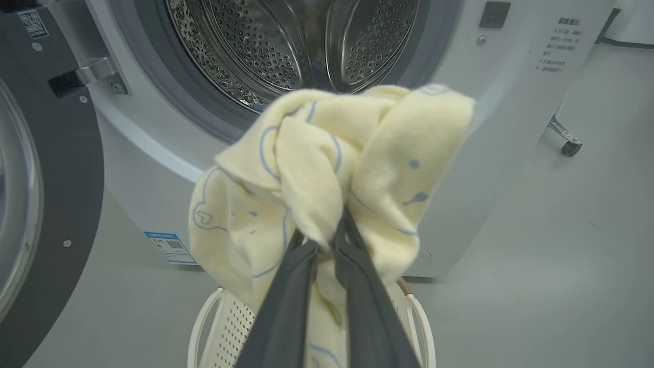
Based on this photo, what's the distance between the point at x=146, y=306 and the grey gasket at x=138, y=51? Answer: 19.4 inches
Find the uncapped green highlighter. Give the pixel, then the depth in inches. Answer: No uncapped green highlighter in view
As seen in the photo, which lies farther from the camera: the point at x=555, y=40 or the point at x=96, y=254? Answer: The point at x=96, y=254
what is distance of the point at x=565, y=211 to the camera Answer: 26.6 inches
